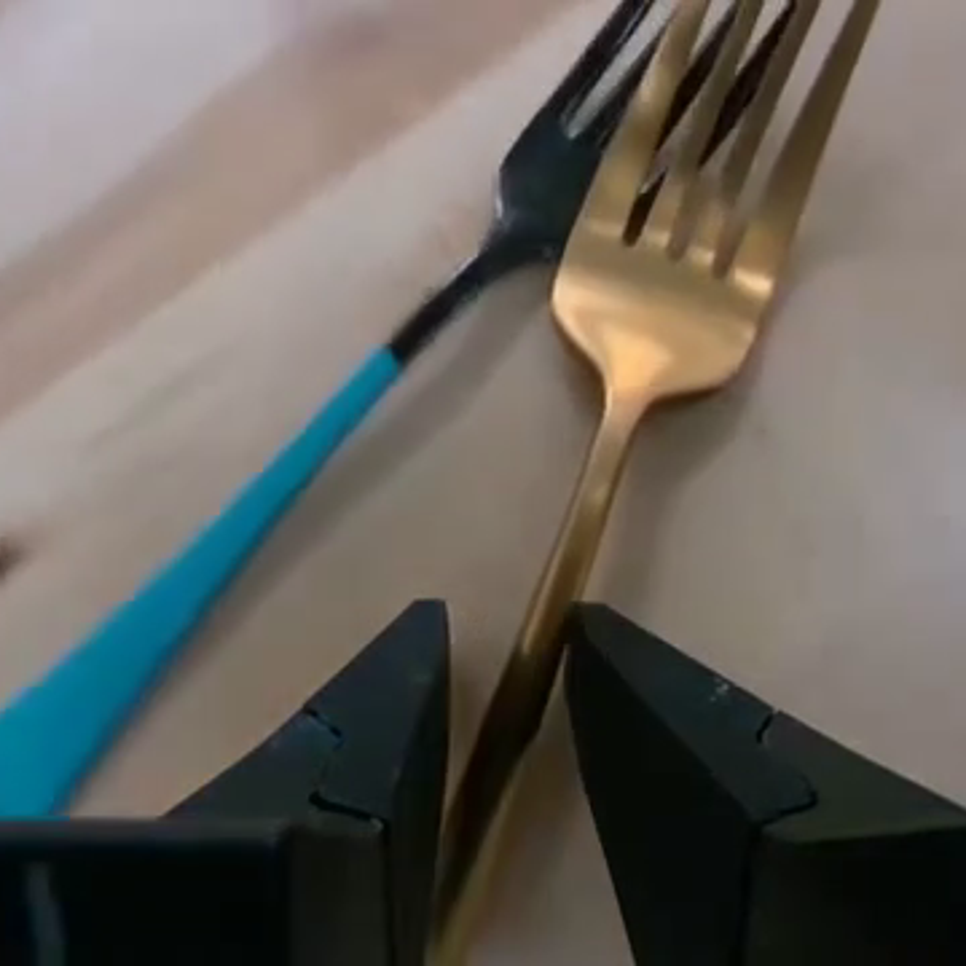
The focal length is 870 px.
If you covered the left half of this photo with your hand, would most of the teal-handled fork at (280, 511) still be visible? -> no
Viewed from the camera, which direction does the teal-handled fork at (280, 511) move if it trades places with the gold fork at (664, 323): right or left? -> right
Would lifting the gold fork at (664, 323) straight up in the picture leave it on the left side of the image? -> no
